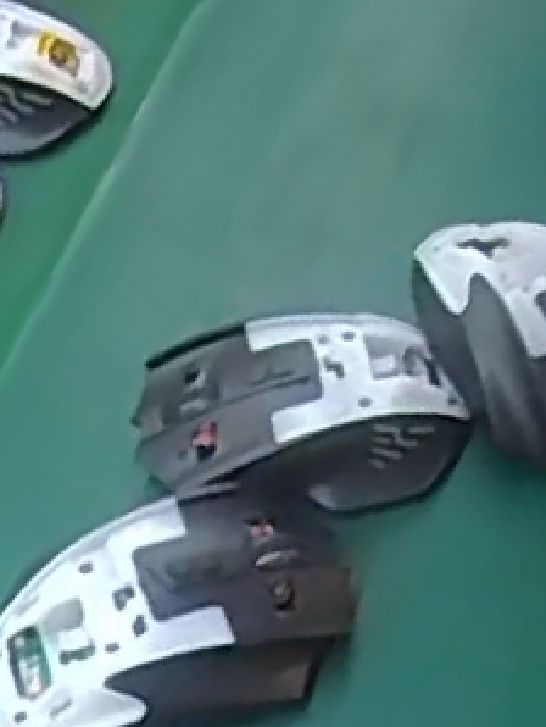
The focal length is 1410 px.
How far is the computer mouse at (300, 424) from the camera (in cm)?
48.7
